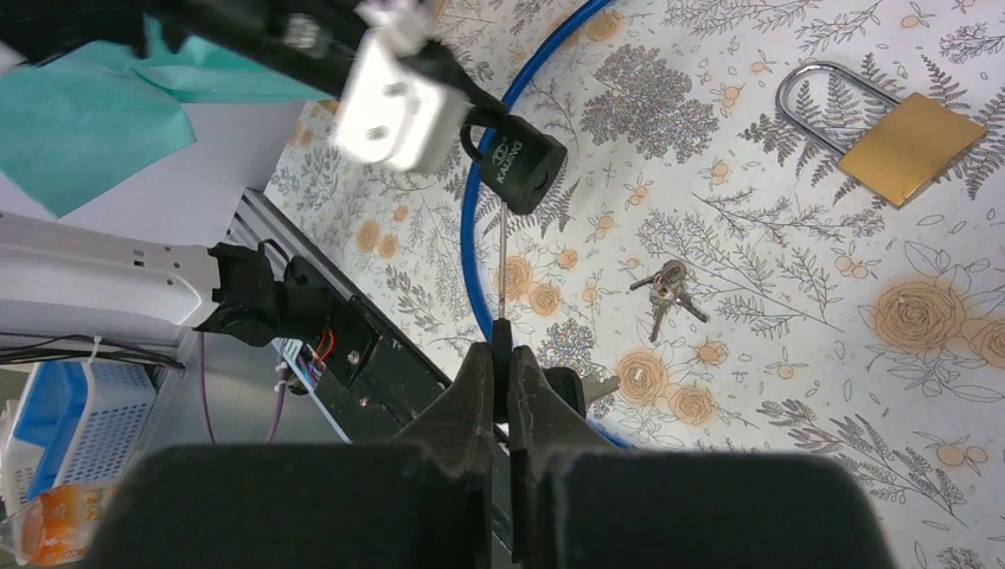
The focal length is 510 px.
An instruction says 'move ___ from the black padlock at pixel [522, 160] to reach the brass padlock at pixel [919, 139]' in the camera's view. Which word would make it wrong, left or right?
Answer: left
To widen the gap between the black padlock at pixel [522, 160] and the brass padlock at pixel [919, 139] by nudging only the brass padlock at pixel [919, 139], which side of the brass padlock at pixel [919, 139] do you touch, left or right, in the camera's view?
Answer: left
